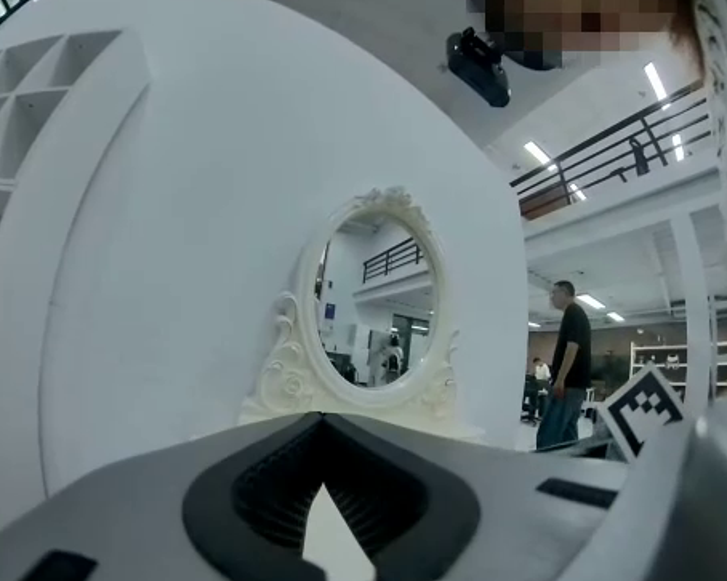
Is the camera more than 14 inches away from the spot at (274, 167)?

Yes.

camera to the spot at (135, 356) distance pls
Report lengths in inches. Roughly is fine. Leave out the unit.

17

am i right that the spot at (298, 117) is further from camera than the spot at (205, 420)

Yes.

